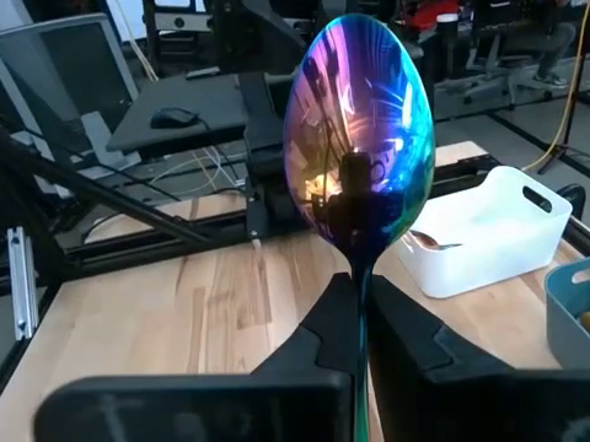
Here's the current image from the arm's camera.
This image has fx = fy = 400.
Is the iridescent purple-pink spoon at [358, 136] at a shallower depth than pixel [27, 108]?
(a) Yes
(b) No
(a) Yes
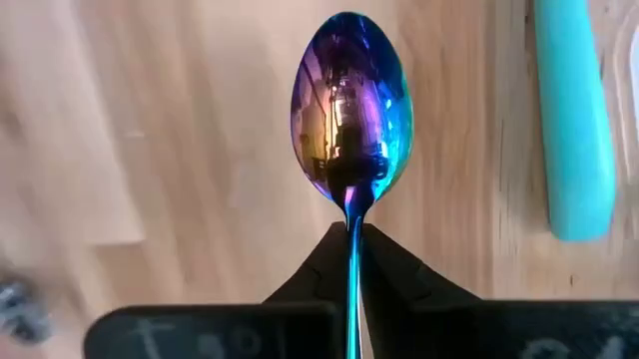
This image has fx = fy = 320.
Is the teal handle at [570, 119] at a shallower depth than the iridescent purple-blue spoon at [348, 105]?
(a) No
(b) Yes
(a) No
